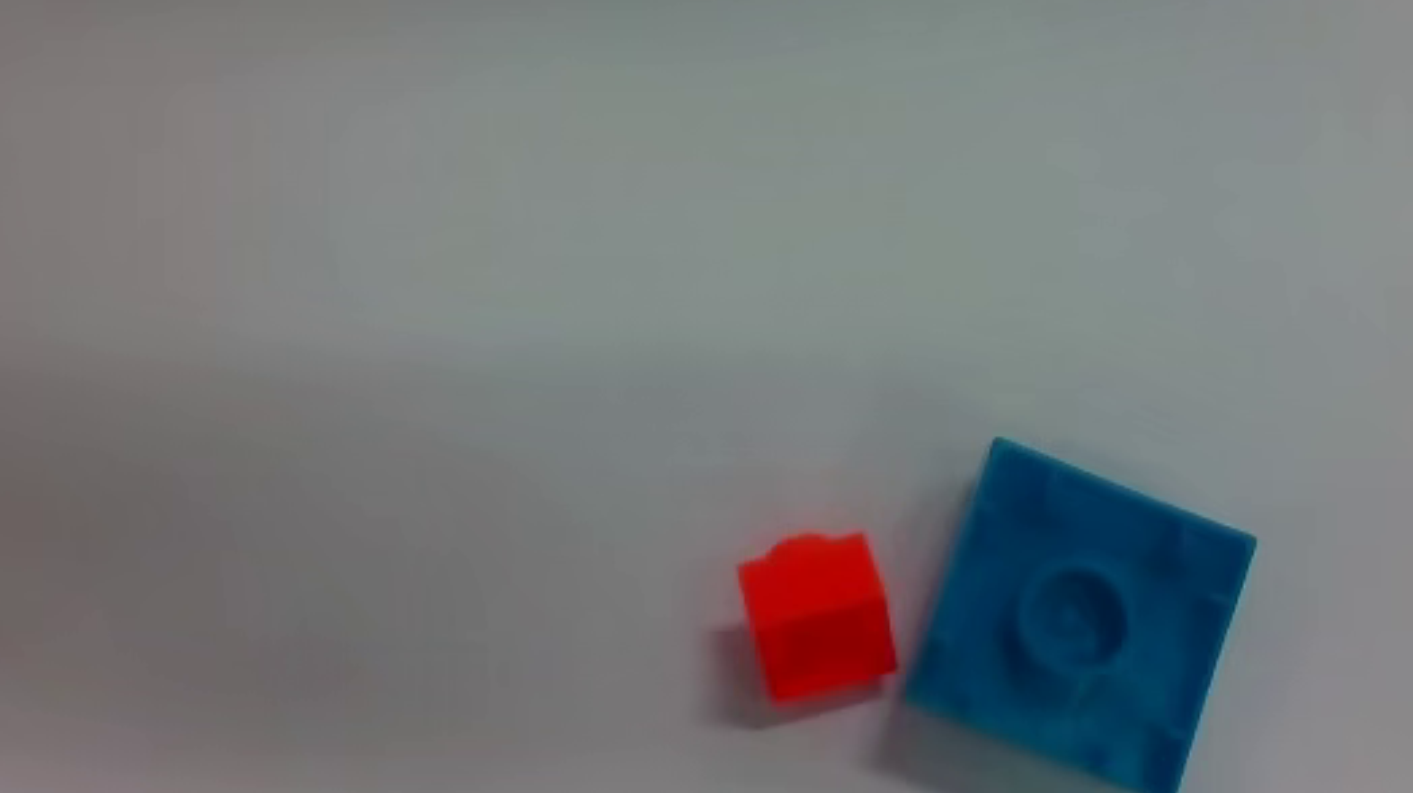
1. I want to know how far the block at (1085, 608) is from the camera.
~18.8 centimetres
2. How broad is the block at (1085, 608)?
~3.1 centimetres
